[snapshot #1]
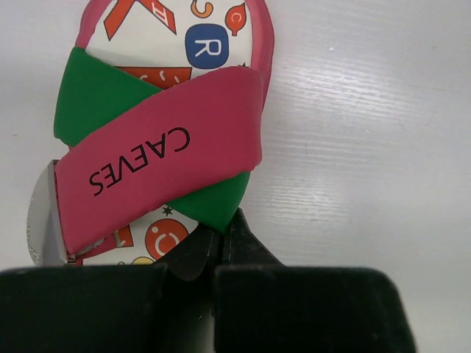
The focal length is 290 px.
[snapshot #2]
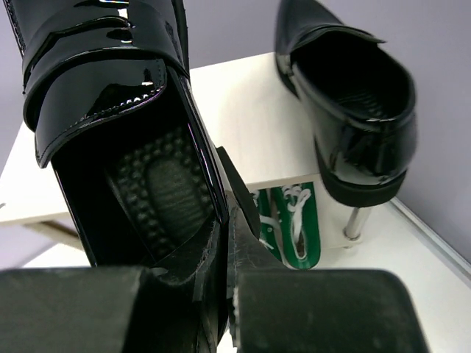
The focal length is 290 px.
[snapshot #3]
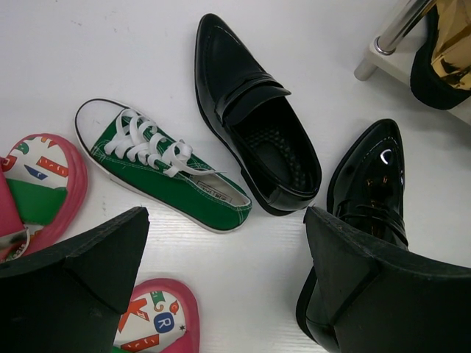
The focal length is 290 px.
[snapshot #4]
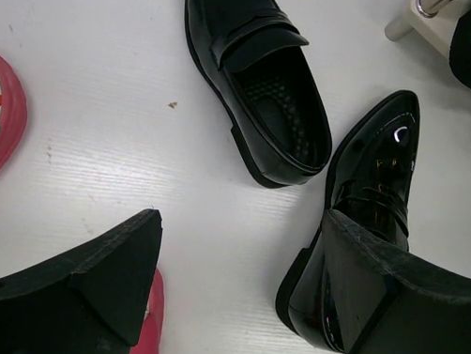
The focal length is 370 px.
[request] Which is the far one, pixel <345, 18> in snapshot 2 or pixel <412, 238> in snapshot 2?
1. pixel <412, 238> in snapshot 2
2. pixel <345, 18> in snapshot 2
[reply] 1. pixel <412, 238> in snapshot 2
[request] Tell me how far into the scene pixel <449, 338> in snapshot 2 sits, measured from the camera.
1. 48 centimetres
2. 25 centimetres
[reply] 1. 48 centimetres
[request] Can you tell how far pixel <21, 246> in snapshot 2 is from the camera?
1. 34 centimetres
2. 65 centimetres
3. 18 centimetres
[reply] 2. 65 centimetres
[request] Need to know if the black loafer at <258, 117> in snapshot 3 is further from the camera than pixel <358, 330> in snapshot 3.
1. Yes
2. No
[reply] 1. Yes
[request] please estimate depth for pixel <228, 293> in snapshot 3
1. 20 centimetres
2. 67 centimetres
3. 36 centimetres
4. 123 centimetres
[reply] 3. 36 centimetres
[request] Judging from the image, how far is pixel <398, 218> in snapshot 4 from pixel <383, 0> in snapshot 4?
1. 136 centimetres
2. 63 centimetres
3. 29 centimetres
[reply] 3. 29 centimetres
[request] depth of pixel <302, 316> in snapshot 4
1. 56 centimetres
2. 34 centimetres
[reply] 2. 34 centimetres
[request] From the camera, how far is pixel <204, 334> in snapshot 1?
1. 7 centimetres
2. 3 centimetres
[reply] 1. 7 centimetres
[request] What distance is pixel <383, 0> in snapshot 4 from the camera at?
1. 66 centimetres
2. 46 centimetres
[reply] 2. 46 centimetres
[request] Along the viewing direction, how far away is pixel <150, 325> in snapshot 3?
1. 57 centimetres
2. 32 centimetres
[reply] 2. 32 centimetres
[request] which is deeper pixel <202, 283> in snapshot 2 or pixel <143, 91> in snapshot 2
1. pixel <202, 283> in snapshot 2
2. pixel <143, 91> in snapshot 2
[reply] 2. pixel <143, 91> in snapshot 2
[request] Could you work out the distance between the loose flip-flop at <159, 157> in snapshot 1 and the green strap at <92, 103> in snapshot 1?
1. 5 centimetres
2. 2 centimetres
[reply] 1. 5 centimetres
